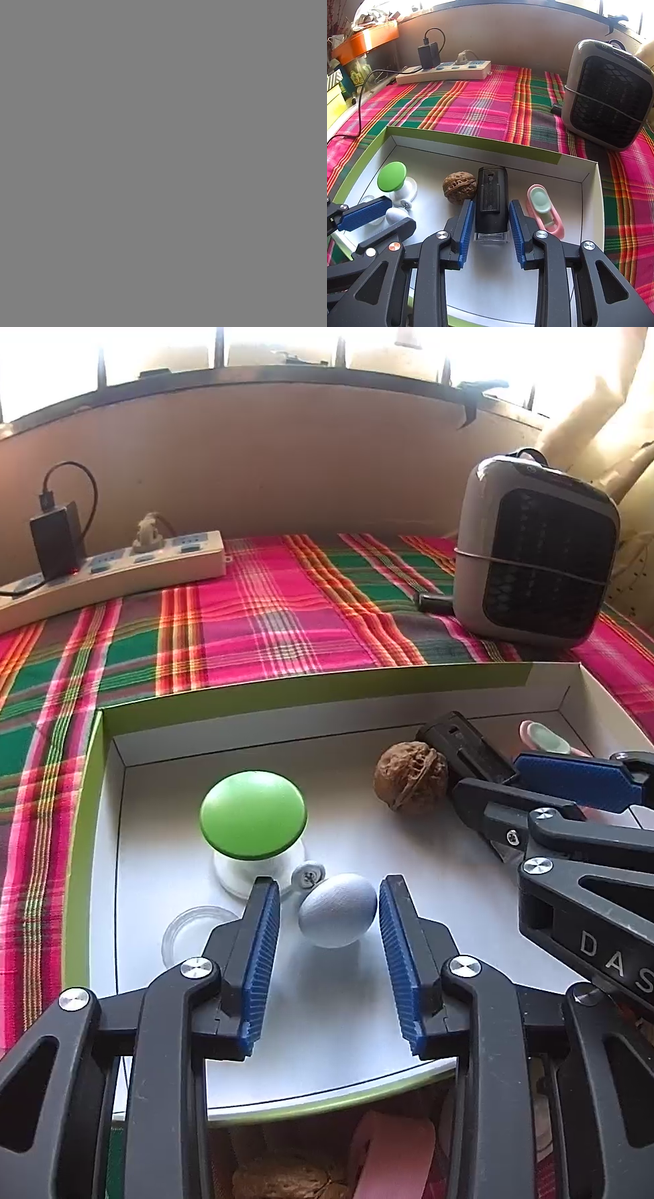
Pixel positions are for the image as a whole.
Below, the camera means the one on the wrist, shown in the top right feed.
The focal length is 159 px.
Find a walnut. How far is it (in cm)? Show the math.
Pixel: (460, 188)
Opposite edges: (442, 188), (476, 188)
Size in pixels = 476 - 442 = 34 px
Real size ≈ 2.9 cm
Depth = focal length × real size / size in pixels = 159 × 2.9 / 34 = 13.6 cm
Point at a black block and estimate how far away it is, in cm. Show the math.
Pixel: (491, 199)
Opposite edges: (476, 200), (508, 200)
Size in pixels = 508 - 476 = 32 px
Real size ≈ 2.5 cm
Depth = focal length × real size / size in pixels = 159 × 2.5 / 32 = 12.4 cm
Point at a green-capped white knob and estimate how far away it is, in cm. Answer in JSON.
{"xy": [392, 176], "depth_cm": 12.5}
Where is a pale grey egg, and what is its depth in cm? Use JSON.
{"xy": [396, 215], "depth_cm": 10.9}
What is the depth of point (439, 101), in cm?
25.5
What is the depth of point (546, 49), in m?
0.333
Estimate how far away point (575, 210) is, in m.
0.131
